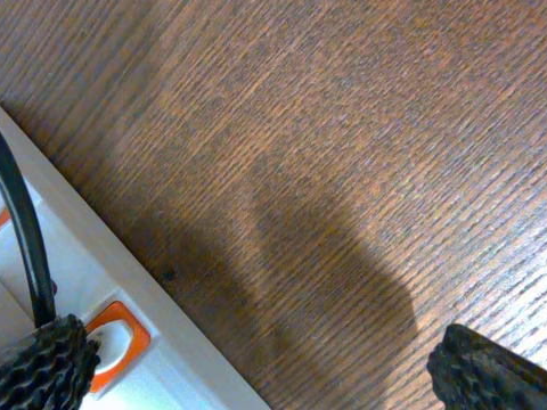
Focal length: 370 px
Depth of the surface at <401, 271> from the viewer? 11.1 cm
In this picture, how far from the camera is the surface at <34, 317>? 8.8 cm
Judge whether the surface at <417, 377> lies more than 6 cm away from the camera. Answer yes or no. yes
